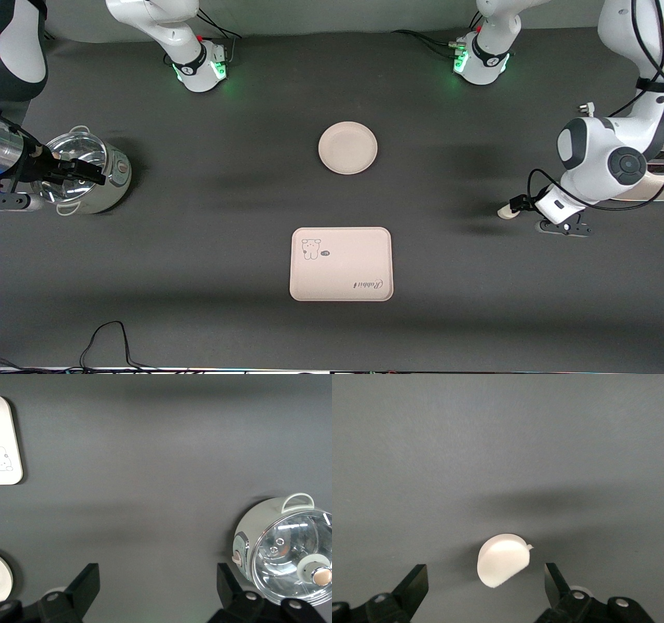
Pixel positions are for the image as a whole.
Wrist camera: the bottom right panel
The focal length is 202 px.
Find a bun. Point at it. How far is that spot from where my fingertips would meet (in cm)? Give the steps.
Where the fingertips would meet: at (487, 576), depth ≈ 16.4 cm
Bun: at (503, 559), depth ≈ 23.3 cm
Ahead = object depth - fingertip depth = 23.3 - 16.4 = 6.9 cm
Right of the fingertips ≈ 1.5 cm
Down from the fingertips ≈ 0.6 cm
Distance = √(ahead² + right² + down²) = √(6.9² + 1.5² + 0.6²) = 7.1 cm
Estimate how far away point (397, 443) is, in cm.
22.8
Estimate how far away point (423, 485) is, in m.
0.236
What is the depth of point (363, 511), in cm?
24.1
